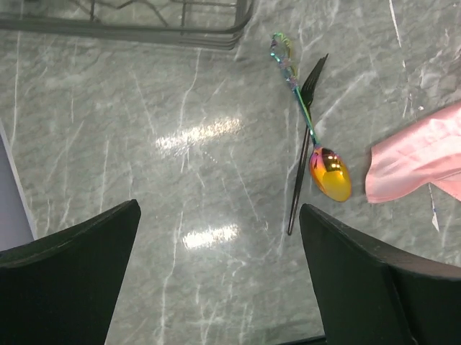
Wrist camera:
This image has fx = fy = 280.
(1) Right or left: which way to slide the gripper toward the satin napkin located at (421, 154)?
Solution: Right
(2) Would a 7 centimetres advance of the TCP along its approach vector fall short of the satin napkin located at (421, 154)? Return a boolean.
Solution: True
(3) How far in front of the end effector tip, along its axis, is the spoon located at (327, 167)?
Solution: 131 millimetres
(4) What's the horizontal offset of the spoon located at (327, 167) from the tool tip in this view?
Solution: 116 millimetres to the right
